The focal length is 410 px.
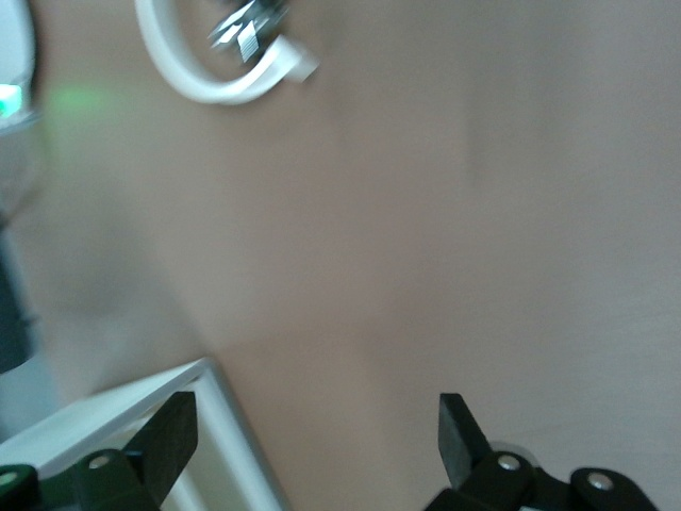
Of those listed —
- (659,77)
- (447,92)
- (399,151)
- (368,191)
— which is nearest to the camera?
(659,77)

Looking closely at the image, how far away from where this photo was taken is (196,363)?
441 millimetres

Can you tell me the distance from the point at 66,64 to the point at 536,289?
1.735 feet

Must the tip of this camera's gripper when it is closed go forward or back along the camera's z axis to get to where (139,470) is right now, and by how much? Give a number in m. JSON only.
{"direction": "back", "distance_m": 0.051}

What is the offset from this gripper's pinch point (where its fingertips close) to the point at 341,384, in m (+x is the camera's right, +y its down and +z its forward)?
(0.008, 0.053, 0.216)

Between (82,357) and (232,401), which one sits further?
(82,357)

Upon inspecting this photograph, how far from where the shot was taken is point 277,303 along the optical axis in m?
0.392

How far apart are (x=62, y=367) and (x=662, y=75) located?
84.7 centimetres

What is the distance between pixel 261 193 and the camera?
36.3 cm

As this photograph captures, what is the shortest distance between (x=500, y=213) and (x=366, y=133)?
0.109 m

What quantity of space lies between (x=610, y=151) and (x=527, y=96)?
5.6 cm

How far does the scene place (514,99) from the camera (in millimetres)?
245

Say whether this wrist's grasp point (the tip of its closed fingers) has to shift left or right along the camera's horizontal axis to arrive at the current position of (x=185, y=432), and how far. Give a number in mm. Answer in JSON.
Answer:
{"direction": "left", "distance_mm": 45}

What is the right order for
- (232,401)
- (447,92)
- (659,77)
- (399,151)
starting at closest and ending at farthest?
(659,77) → (447,92) → (399,151) → (232,401)

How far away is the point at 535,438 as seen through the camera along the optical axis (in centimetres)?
29.8

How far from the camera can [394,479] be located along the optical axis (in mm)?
381

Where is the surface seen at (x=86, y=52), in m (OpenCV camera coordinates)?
(-0.271, -0.219, 0.431)

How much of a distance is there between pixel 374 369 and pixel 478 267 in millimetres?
132

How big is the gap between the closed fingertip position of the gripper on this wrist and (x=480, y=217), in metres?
0.175

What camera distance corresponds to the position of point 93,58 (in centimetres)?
42.9

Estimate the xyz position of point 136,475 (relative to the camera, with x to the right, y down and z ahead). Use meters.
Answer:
(-0.054, 0.056, 0.106)

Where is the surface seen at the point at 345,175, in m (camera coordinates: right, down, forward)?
(0.001, -0.065, 0.316)

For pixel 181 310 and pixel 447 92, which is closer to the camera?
pixel 447 92

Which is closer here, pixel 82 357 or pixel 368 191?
pixel 368 191

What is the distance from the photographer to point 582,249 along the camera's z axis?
24.9 cm

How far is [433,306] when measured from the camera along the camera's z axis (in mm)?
310

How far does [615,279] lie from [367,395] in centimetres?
21.7
